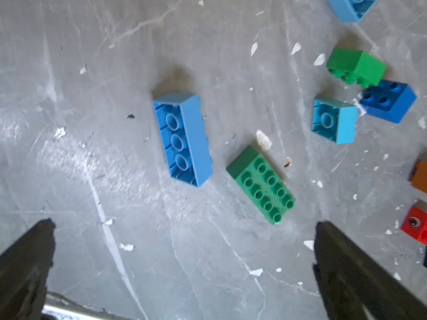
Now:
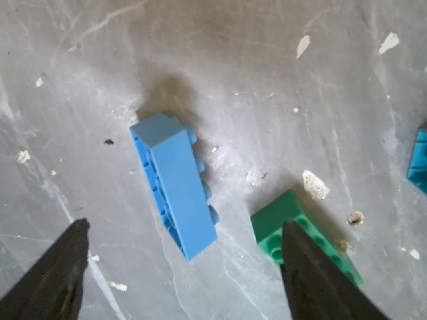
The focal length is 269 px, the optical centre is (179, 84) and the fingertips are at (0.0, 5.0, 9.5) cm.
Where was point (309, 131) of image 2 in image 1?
[258, 103]
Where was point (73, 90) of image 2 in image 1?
[108, 77]
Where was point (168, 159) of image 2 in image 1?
[188, 114]
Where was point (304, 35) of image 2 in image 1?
[254, 42]
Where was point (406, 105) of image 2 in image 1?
[307, 85]
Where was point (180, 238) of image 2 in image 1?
[195, 175]
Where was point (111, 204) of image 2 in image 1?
[128, 169]
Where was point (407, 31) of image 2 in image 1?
[304, 42]
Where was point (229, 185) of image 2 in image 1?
[213, 144]
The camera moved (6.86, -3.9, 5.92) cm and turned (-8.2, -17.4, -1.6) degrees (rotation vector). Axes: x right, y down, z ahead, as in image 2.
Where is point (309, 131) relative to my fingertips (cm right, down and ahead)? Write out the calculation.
In image 1: (258, 103)
Lens distortion: small
Without the rotation = (258, 103) rotated by (8.2, 17.4, 1.6) degrees = (359, 68)
Shift in y = 68 - 131 = -63 px
Pixels from centre = 68 - 84 = -16 px
Depth = (focal length * move down - pixels from centre * move ahead) / shift = (269 * (-3.9) - (-16) * 5.92) / (-63) = (-1049.1 - (-94.72)) / (-63) = -954.38 / (-63) = 15.1 cm
Right of the camera ≈ 7.3 cm
Down from the camera ≈ 2.5 cm
Offset = (right, down, depth) - fingertips = (7.3, 2.5, 15.1) - (0.0, 5.0, 9.5) = (7.3, -2.5, 5.6) cm
Between the fingers? no
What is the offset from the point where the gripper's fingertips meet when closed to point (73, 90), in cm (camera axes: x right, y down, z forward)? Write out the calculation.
In image 1: (108, 77)
Lens distortion: small
Without the rotation = (108, 77) rotated by (8.2, 17.4, 1.6) degrees = (192, 38)
Shift in x = 192 - 73 = 119 px
Pixels from centre = 192 - 179 = 13 px
Depth = (focal length * move right - pixels from centre * move ahead) / shift = (269 * 6.86 - 13 * 5.92) / 119 = (1845.34 - 76.96) / 119 = 1768.38 / 119 = 14.9 cm
Right of the camera = (x - centre x) * depth / focal length = (73 - 179) * 14.9 / 269 = -5.9 cm
Down from the camera = (y - centre y) * depth / focal length = (90 - 84) * 14.9 / 269 = 0.3 cm
Offset = (right, down, depth) - fingertips = (-5.9, 0.3, 14.9) - (0.0, 5.0, 9.5) = (-5.9, -4.7, 5.4) cm
Between the fingers? no
